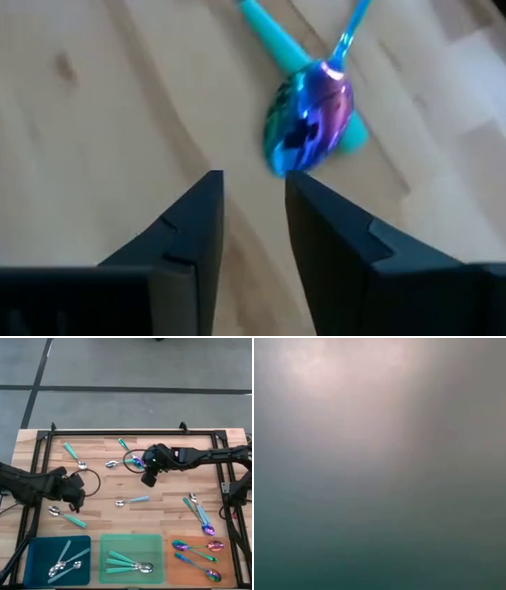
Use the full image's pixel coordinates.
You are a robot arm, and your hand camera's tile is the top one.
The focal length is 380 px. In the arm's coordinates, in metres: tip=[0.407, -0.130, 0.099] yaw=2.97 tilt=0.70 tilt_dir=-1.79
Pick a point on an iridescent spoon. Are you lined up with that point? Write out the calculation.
Iridescent spoon: at (312, 121)
Where the gripper would land if lowered straight down: (240, 225)
Error right in the image ~ 0.039 m
Error up in the image ~ 0.055 m
Image right, in the arm's axes = (cos(yaw), sin(yaw)) = (cos(2.97), sin(2.97)) = (-0.985, 0.171)
Image up, in the arm's axes = (-sin(yaw), cos(yaw)) = (-0.171, -0.985)
Move = error right * image right + error up * image up = 0.039 * (-0.985, 0.171) + 0.055 * (-0.171, -0.985) = (-0.048, -0.048) m
Target = tip + move = (0.407, -0.130) + (-0.048, -0.048) = (0.359, -0.178) m
Length of the move = sqrt((-0.048)**2 + (-0.048)**2) = 0.068 m
Lined up (within 0.02 m)? 0.068 >= 0.02, so no
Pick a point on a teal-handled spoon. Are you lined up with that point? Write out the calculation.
Teal-handled spoon: at (247, 7)
Where the gripper would land if lowered straight down: (240, 225)
Error right in the image ~ 0.005 m
Error up in the image ~ 0.130 m
Image right, in the arm's axes = (cos(yaw), sin(yaw)) = (cos(2.97), sin(2.97)) = (-0.985, 0.171)
Image up, in the arm's axes = (-sin(yaw), cos(yaw)) = (-0.171, -0.985)
Move = error right * image right + error up * image up = 0.005 * (-0.985, 0.171) + 0.130 * (-0.171, -0.985) = (-0.027, -0.127) m
Target = tip + move = (0.407, -0.130) + (-0.027, -0.127) = (0.380, -0.257) m
Length of the move = sqrt((-0.027)**2 + (-0.127)**2) = 0.130 m
Lined up (within 0.02 m)? 0.130 >= 0.02, so no
